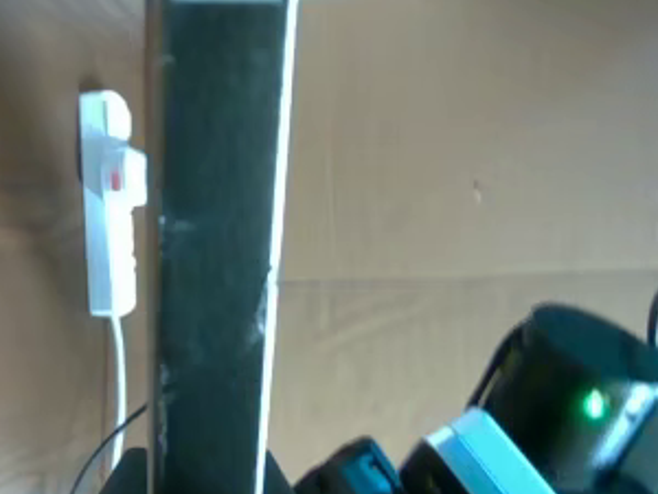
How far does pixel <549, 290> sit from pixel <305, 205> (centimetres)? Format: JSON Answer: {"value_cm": 34.2}
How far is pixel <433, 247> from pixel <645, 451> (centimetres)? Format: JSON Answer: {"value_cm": 71.6}
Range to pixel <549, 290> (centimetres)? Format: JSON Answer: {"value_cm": 99.0}
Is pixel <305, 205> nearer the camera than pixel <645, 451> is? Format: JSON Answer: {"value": false}
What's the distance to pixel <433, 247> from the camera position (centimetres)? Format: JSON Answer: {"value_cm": 101.6}
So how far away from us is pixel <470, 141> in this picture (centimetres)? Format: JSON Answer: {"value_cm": 100.2}
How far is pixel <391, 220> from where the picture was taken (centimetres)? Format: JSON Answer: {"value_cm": 102.5}
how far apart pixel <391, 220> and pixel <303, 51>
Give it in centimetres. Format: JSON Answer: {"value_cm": 27.6}
